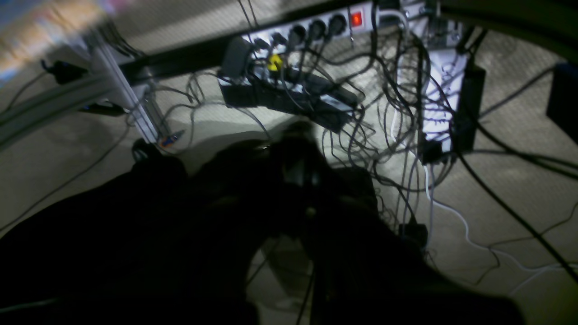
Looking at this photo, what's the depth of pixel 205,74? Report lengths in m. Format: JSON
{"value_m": 0.709}
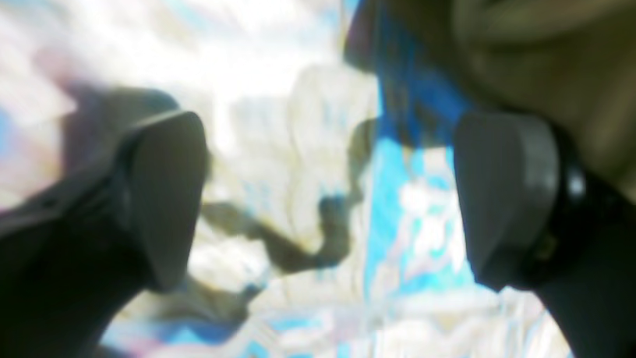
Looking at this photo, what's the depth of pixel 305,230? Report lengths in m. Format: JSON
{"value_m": 0.157}
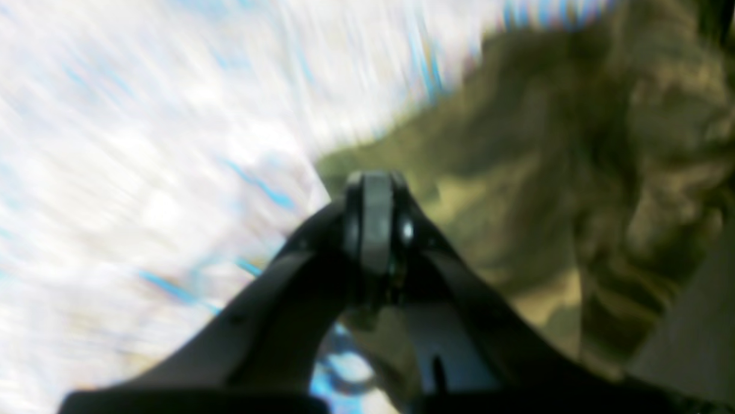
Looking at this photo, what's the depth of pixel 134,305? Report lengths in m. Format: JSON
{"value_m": 0.230}
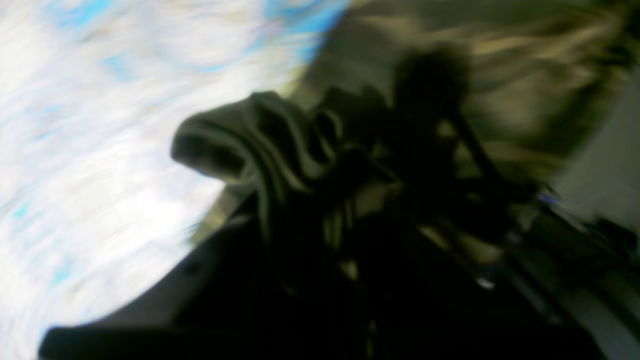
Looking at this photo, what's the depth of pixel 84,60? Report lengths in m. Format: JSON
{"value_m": 0.242}
